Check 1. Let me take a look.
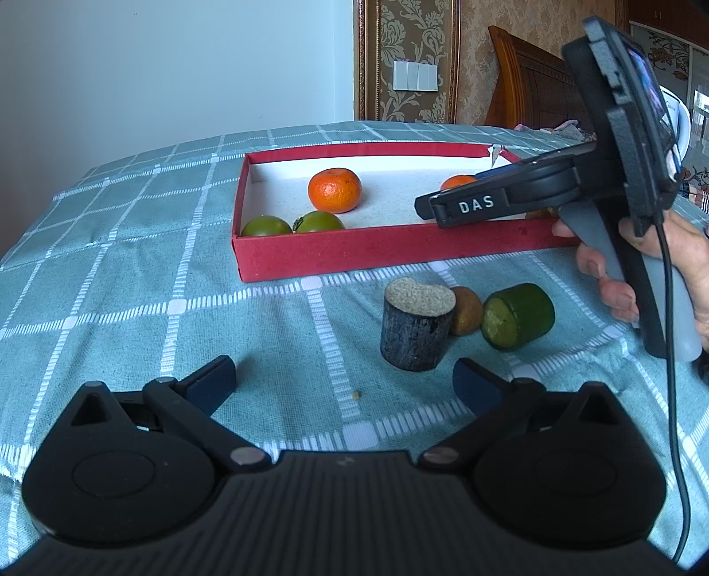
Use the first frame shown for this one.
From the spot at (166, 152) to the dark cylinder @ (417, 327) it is 22 inches.
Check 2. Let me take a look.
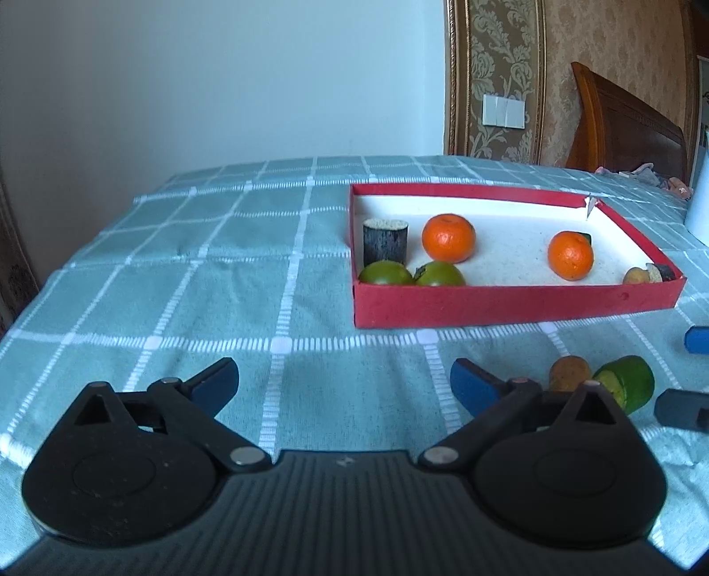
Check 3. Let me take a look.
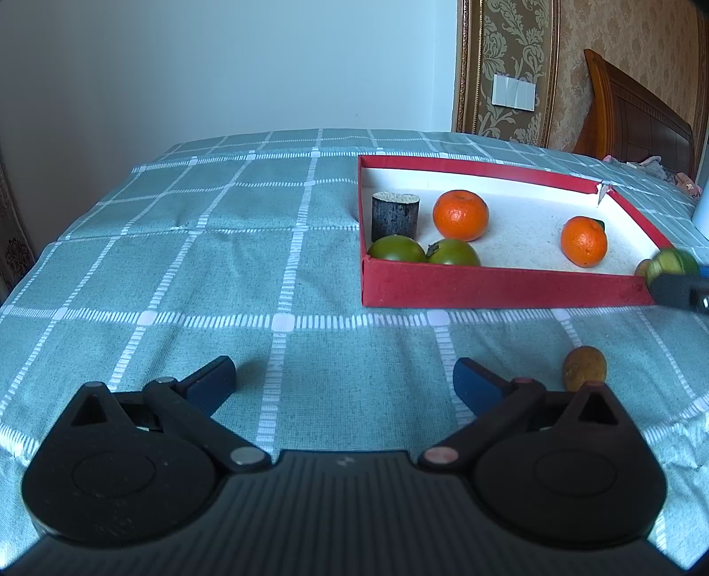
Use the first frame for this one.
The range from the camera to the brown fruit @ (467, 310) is 7 inches.
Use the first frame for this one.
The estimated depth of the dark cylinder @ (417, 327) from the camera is 6 inches.
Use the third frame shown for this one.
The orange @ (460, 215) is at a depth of 9 inches.
